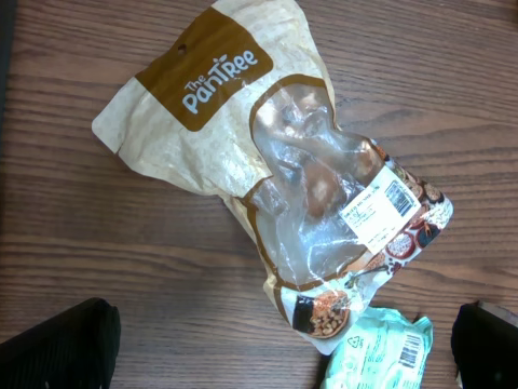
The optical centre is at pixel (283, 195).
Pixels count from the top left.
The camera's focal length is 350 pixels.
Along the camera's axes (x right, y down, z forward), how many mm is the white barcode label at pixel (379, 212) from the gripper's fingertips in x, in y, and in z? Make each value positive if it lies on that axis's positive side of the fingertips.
[65, -22, 137]
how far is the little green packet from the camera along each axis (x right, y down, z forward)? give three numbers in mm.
[73, 116, 258]
